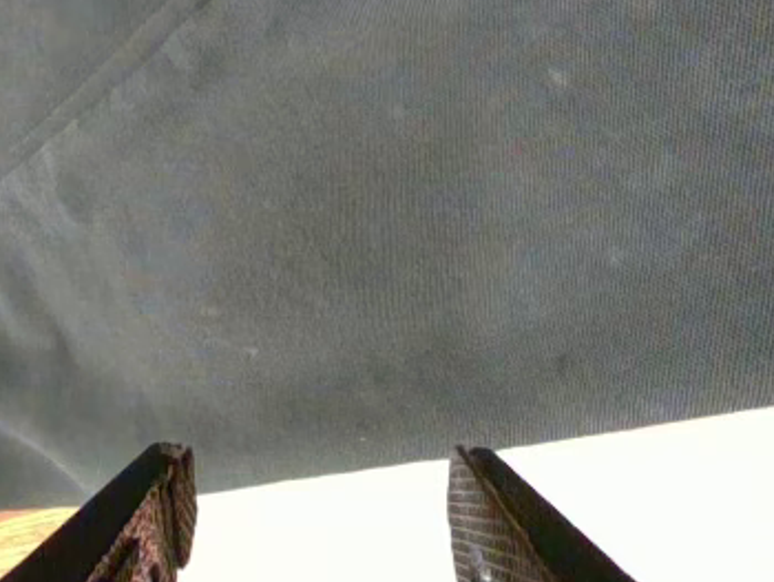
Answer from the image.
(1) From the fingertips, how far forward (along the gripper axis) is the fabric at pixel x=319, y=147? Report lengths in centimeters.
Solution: Around 11.0 cm.
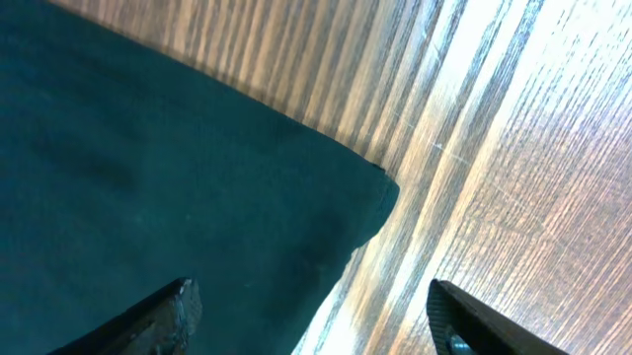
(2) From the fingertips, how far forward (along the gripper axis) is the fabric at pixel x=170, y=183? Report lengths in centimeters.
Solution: Around 5.8 cm.
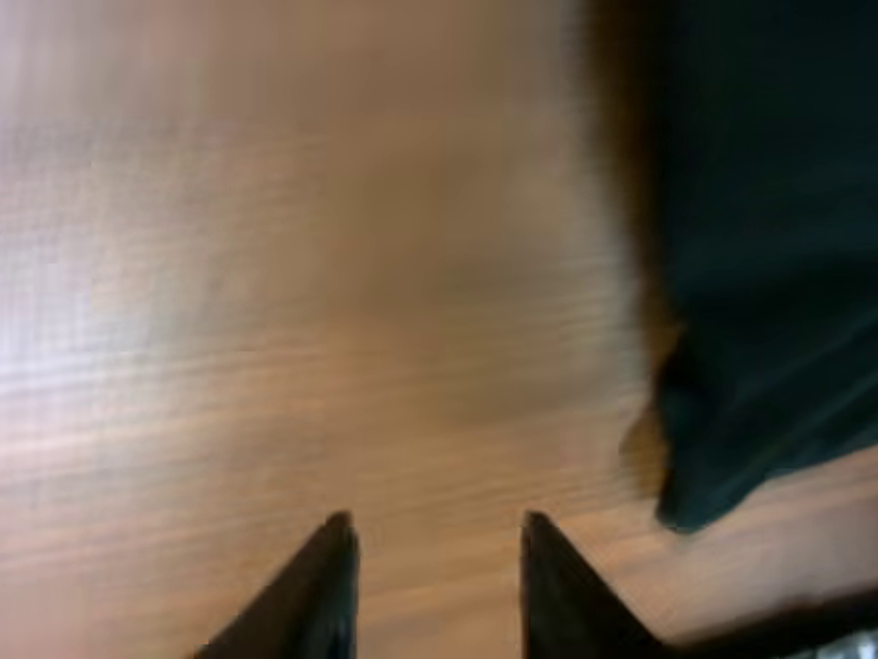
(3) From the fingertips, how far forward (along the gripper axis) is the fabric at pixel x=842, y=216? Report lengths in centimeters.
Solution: Around 7.8 cm.
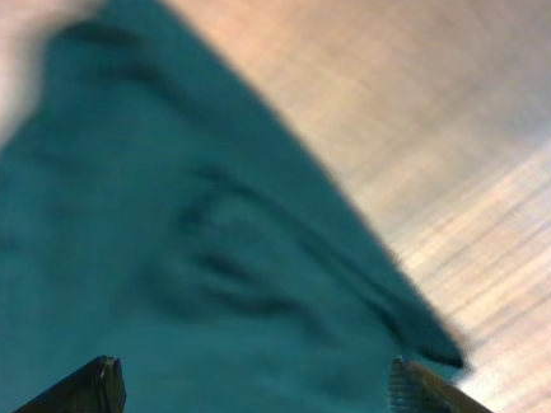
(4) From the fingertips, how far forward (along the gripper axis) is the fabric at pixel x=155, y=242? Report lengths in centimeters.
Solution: Around 13.7 cm.
